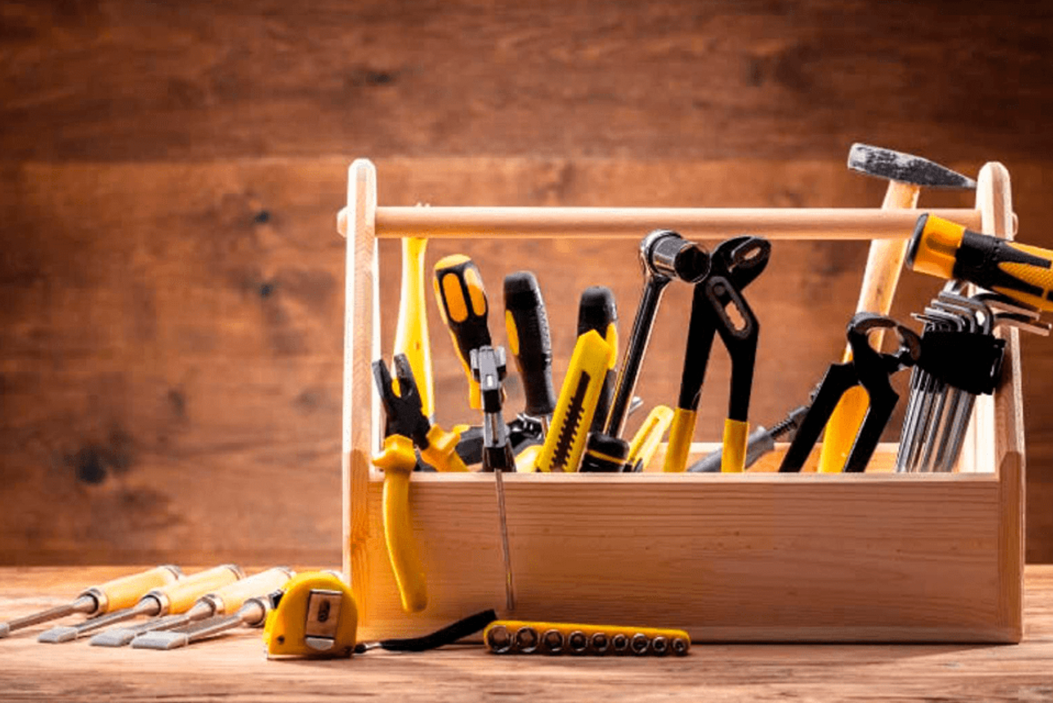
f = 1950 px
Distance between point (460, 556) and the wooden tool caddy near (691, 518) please Around 0.5 feet
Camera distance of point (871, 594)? Around 4.3 feet
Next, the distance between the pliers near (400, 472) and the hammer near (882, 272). Around 1.4 feet
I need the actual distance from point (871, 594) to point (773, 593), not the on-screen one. Around 0.2 feet
